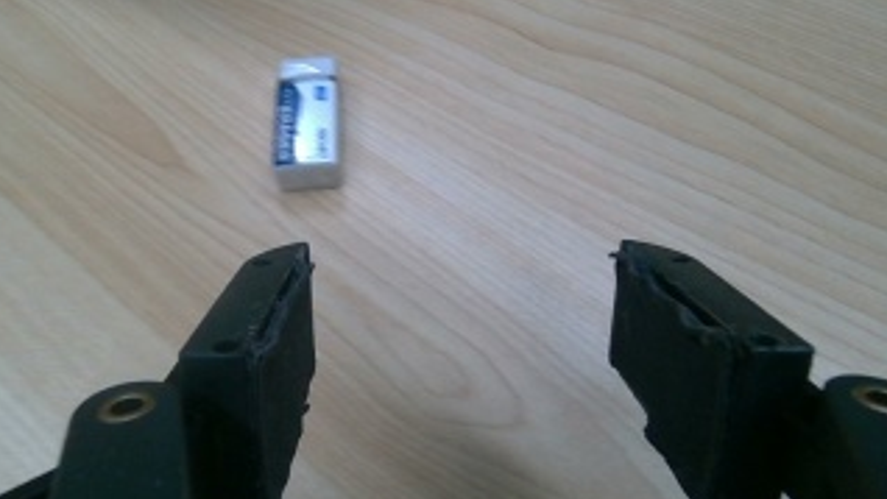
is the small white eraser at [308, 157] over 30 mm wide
Nope
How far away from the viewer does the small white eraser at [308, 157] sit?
164 mm
